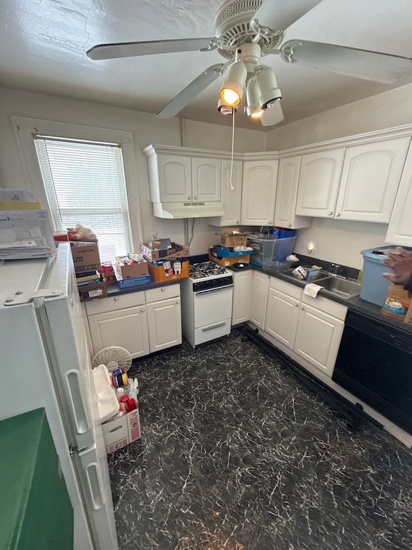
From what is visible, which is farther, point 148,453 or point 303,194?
point 303,194

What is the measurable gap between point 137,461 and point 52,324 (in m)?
1.48

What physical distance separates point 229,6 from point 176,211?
1662 millimetres

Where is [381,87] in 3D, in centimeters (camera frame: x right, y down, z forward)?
(137, -147, 181)

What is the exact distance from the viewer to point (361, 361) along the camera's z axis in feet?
5.85

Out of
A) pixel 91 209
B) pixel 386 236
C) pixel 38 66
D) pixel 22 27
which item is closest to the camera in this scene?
pixel 22 27

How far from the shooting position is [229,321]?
2.77 m

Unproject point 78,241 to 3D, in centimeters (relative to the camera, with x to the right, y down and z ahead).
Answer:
(-107, -28, 188)

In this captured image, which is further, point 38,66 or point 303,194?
point 303,194

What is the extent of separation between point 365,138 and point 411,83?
19.4 inches

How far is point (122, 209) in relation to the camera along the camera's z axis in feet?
7.99

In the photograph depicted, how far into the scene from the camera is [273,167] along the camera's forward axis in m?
2.59

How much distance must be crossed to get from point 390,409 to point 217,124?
126 inches

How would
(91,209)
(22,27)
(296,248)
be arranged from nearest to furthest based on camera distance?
(22,27), (91,209), (296,248)

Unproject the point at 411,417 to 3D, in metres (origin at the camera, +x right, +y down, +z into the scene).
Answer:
(1.42, 0.98, 1.56)

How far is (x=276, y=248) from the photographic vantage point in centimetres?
272

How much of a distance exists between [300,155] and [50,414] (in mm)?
2749

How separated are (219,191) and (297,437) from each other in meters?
2.41

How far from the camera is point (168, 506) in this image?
1298 millimetres

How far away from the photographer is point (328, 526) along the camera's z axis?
1.22 m

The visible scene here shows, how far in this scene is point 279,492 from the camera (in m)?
1.36

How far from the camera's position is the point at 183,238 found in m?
2.84

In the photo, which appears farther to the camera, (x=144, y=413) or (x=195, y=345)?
(x=195, y=345)
